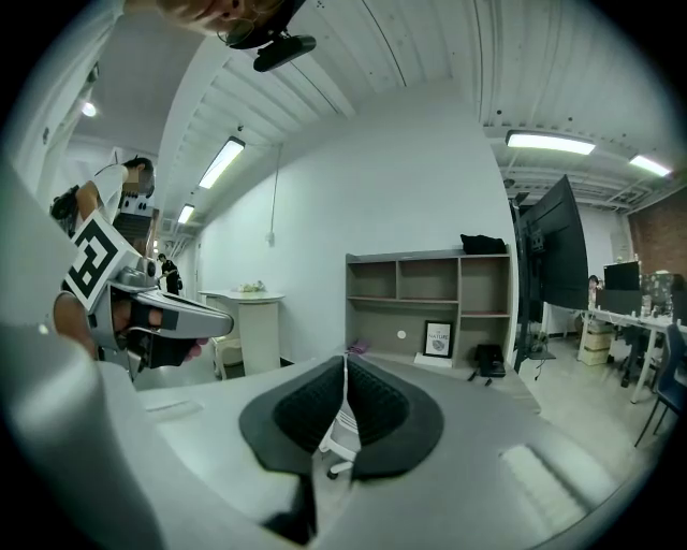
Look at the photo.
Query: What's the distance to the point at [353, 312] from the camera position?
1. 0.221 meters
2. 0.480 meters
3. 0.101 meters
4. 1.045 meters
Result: 4
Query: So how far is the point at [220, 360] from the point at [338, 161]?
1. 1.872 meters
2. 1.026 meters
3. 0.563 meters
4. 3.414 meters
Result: 1
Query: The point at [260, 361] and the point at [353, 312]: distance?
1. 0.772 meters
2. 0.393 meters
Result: 1
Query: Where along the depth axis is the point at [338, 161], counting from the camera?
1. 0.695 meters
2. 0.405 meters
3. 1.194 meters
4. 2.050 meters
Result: 3
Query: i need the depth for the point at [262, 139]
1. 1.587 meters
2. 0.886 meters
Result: 1
